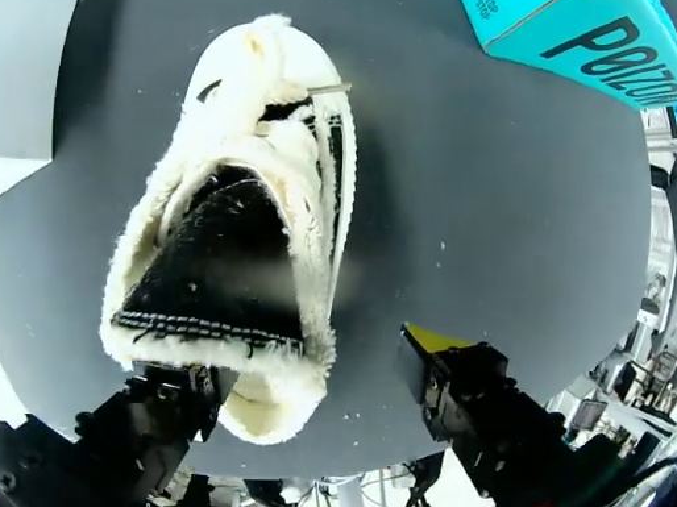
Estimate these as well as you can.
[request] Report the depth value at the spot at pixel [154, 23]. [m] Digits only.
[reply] 0.125
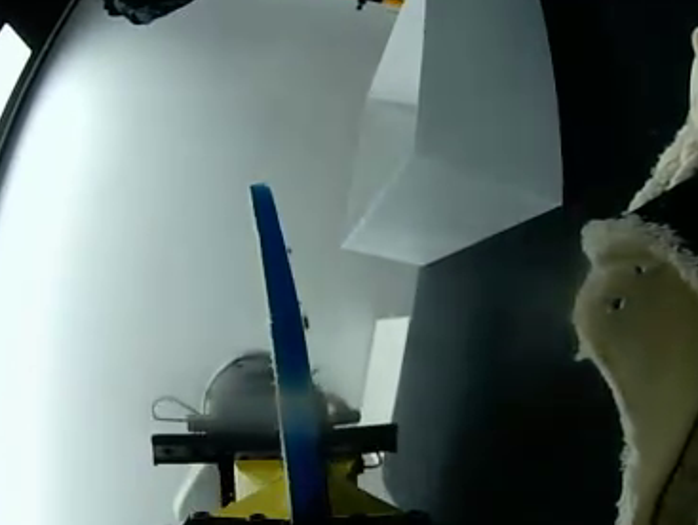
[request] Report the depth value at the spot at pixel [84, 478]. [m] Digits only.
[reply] 1.212
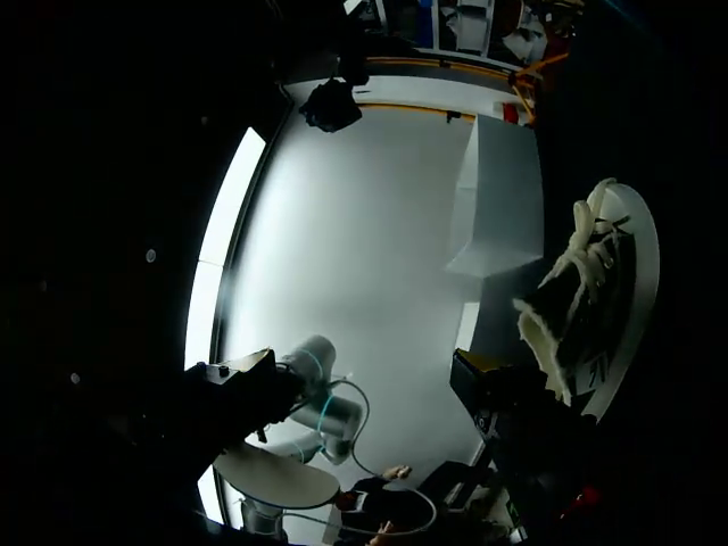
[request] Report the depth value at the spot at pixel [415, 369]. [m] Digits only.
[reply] 1.544
